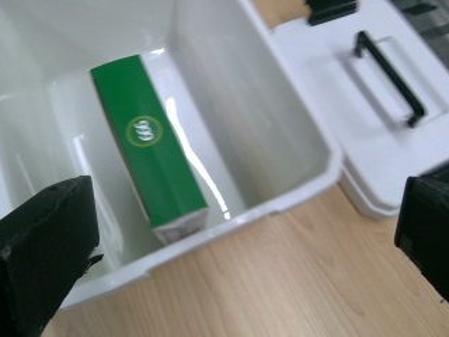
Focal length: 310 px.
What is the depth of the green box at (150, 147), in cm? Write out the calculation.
Actual size ≈ 2.5 cm
Edges: (125, 158), (174, 137)
Apparent size = sqrt((174 - 125)^2 + (158 - 137)^2) = 53 px
Distance = focal length * actual size / apparent size = 310 * 2.5 / 53 = 14.6 cm
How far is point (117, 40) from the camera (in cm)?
30.9
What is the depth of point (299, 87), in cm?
18.9
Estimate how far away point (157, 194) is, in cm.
13.7
